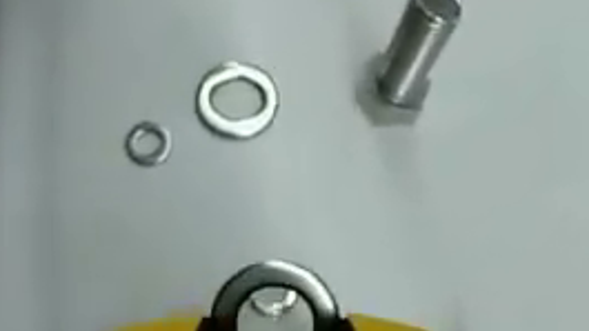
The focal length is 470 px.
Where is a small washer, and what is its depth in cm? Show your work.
Position in the image: (230, 72)
Edges: (196, 101), (276, 101)
Apparent size = 276 - 196 = 80 px
Physical size: about 3.5 cm
Distance from the camera = focal length * physical size / apparent size = 470 * 3.5 / 80 = 20.6 cm
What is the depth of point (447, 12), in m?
0.147
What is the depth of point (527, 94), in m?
0.213
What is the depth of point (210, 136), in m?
0.198
